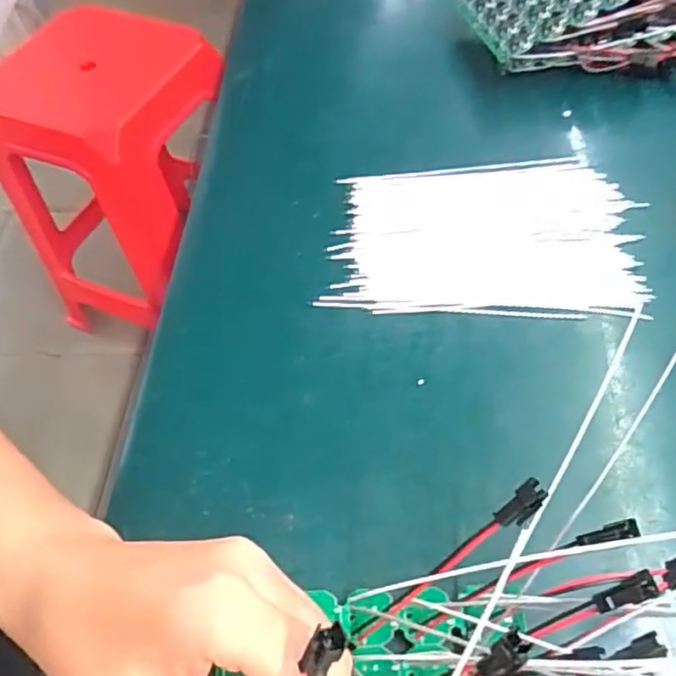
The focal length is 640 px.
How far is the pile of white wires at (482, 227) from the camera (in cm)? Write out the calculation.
Edges: (336, 235), (640, 235)
Real span ≈ 17.4 cm
Apparent span = 640 − 336 = 304 px
Depth = focal length × real span ÷ apparent span = 640 × 17.4 ÷ 304 = 36.6 cm
